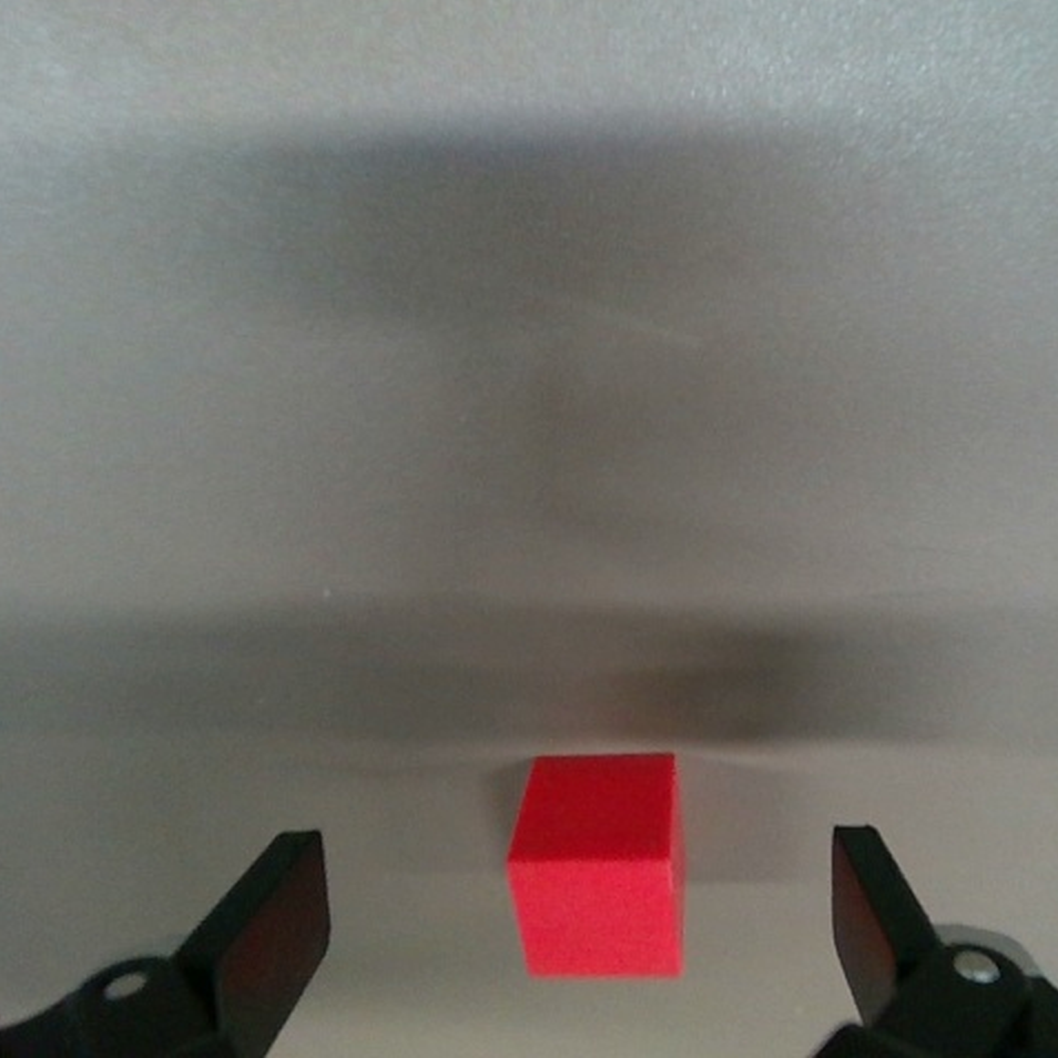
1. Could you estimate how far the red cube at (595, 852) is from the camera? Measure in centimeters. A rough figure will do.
18 centimeters
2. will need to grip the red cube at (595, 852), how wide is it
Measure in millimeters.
37 millimeters
